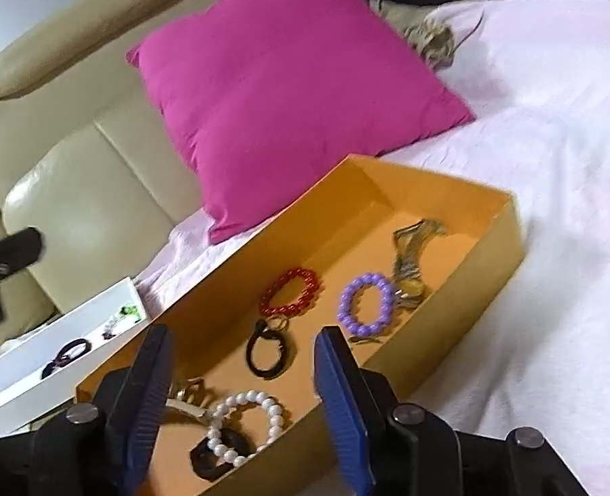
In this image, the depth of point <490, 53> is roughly 0.553 meters.
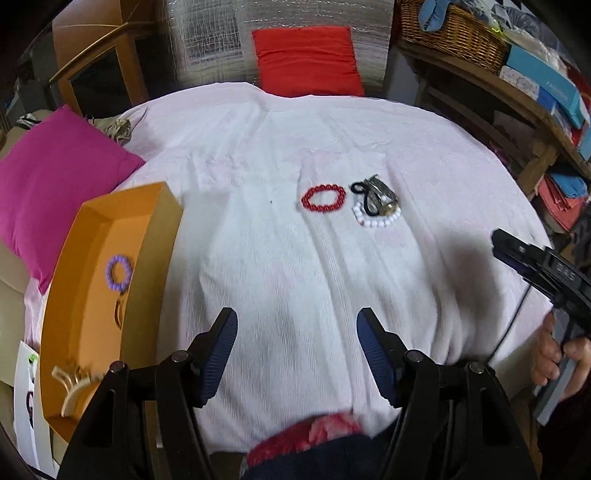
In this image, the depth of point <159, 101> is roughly 0.501 meters.
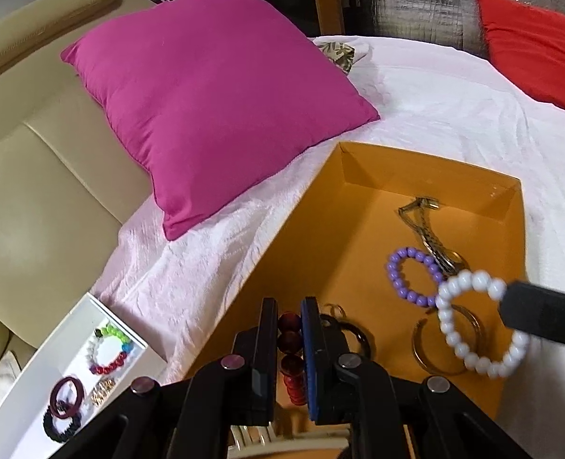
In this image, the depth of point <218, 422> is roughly 0.057 meters.
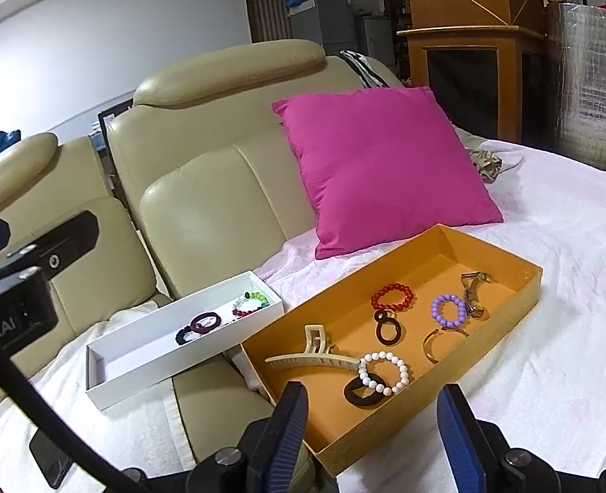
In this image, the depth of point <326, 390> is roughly 0.403 meters.
